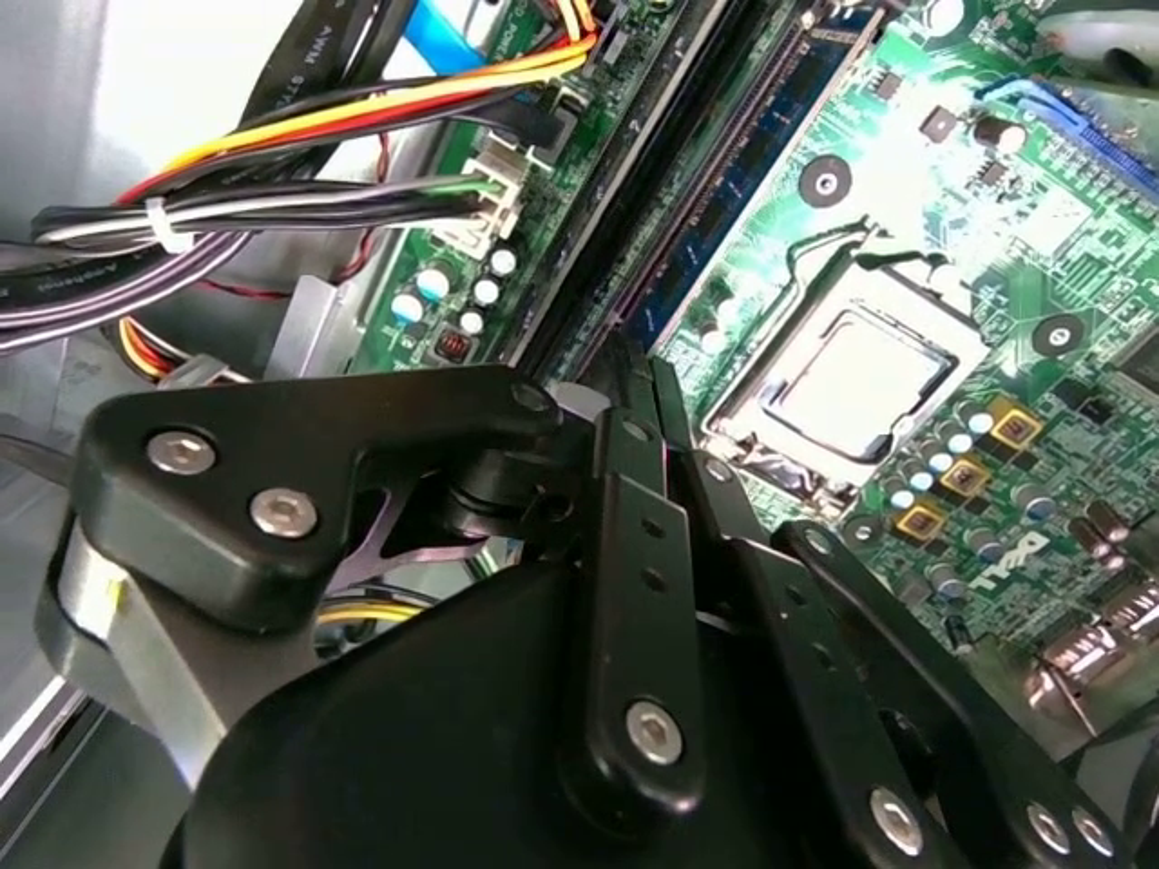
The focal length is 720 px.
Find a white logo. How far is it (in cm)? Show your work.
Pixel: (1033, 542)
Opposite edges: (978, 589), (1041, 536)
Size in pixels = √((1041 − 978)² + (589 − 536)²) = 82 px
Physical size ≈ 2.5 cm
Depth = focal length × physical size ÷ size in pixels = 720 × 2.5 ÷ 82 = 22.0 cm
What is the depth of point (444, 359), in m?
0.19
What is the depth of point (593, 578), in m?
0.08
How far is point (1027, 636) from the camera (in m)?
0.24
